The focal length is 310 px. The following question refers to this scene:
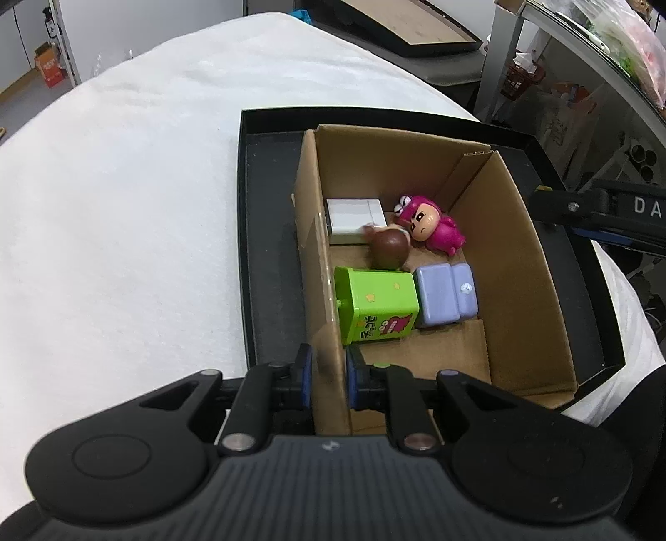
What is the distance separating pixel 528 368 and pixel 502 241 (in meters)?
0.10

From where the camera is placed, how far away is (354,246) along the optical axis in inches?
9.77

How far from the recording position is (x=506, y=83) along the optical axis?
47.4 cm

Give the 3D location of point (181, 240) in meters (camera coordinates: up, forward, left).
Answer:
(0.032, 0.242, 0.125)

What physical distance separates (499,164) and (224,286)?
0.764ft

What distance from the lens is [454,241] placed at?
9.42 inches

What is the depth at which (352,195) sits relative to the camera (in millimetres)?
243

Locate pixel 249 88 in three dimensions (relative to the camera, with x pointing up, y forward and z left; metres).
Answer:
(0.249, 0.345, 0.104)

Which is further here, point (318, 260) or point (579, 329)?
point (579, 329)

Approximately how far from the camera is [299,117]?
0.956 ft

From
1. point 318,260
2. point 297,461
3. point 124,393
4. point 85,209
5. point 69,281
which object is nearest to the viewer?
point 297,461

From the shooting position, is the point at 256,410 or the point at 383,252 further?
the point at 383,252

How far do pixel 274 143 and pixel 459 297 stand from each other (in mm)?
232

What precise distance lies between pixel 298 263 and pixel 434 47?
1.942 ft

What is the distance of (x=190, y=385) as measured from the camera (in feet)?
0.29

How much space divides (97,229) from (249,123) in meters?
0.19

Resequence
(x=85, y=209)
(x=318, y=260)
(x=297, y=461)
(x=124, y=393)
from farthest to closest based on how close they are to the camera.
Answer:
(x=85, y=209) → (x=124, y=393) → (x=318, y=260) → (x=297, y=461)

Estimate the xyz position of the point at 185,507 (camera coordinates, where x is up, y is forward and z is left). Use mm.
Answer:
(-39, 38, 24)

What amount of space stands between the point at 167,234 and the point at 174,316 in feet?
0.25

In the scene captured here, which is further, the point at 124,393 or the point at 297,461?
the point at 124,393

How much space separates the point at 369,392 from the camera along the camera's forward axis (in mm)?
97

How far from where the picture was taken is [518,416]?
0.203 ft

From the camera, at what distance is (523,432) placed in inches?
2.19
